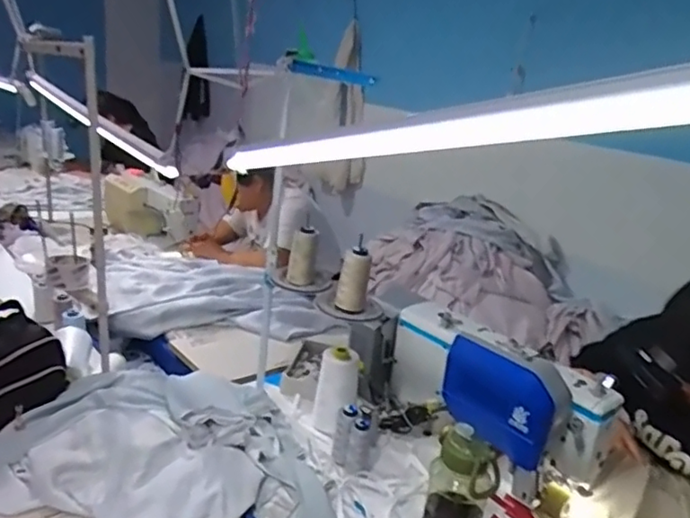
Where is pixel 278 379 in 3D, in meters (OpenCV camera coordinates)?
(-0.154, 0.278, 1.389)

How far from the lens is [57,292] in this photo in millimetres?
1476

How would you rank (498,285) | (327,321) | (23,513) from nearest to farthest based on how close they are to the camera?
(23,513)
(327,321)
(498,285)

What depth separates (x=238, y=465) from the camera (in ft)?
3.299

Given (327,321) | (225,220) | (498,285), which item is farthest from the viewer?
(498,285)

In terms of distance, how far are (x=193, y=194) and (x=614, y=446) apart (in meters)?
1.501

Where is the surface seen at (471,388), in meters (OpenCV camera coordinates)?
(0.213, 0.221, 1.052)

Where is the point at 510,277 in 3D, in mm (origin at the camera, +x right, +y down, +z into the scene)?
(765, 86, 2882)

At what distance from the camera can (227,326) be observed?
1.638 meters

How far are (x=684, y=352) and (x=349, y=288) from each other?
588 millimetres

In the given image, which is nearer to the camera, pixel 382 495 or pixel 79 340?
pixel 382 495

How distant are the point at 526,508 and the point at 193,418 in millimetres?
602

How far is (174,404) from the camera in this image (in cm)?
113.2

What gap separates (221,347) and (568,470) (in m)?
0.833

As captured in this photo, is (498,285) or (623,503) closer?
(623,503)

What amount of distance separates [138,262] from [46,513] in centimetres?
121.6

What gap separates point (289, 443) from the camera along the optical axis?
113.5cm

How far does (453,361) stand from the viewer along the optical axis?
107.1 centimetres

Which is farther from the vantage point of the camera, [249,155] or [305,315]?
[305,315]

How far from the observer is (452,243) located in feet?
9.649

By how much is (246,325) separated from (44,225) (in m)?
1.134

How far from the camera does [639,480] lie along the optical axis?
120.0cm

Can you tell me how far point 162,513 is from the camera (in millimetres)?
880
